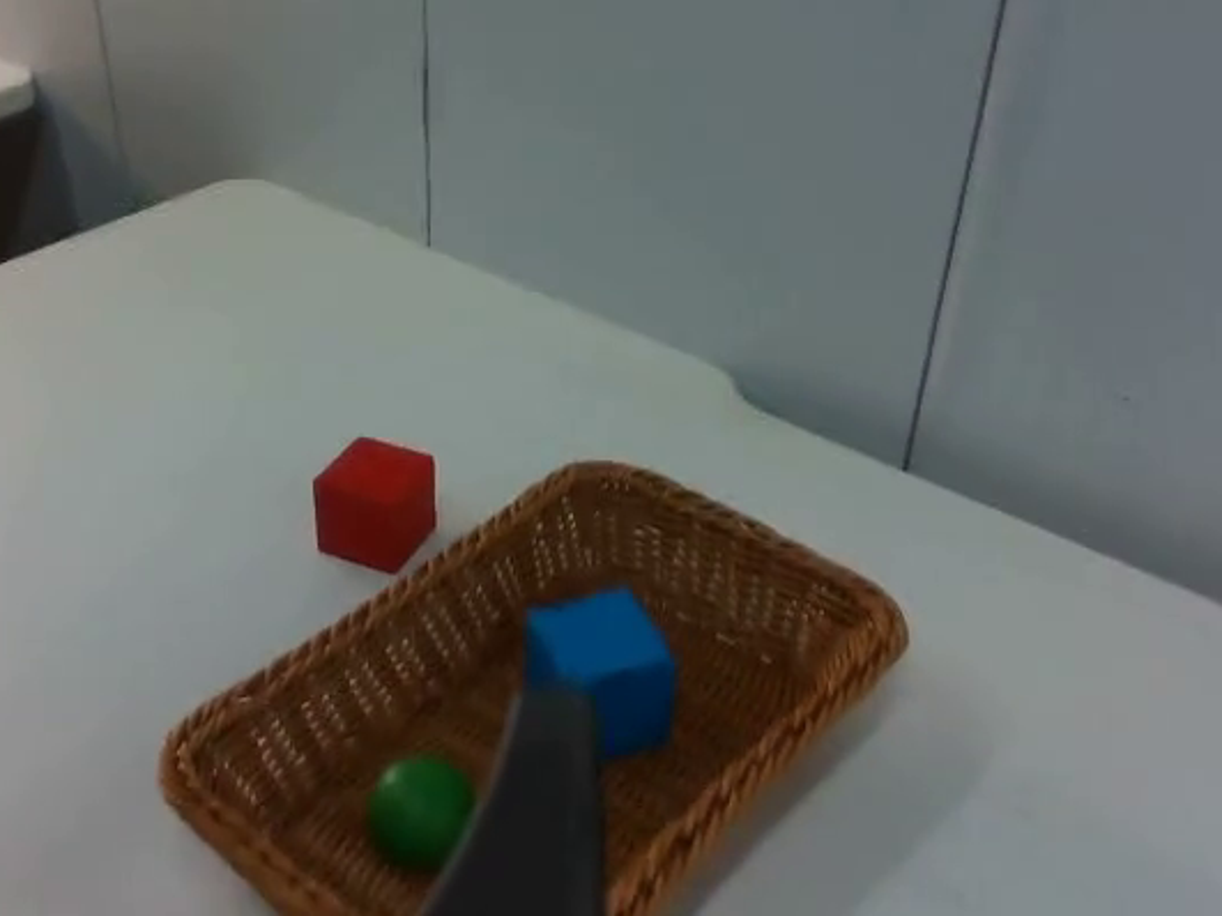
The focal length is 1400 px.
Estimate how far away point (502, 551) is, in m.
0.676
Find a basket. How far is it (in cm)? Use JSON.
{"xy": [281, 735], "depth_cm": 58.9}
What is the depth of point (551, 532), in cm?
70.2
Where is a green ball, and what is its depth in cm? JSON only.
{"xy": [419, 808], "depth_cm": 55.0}
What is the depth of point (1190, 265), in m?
0.704
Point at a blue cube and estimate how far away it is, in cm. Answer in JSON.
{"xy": [601, 666], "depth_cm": 59.1}
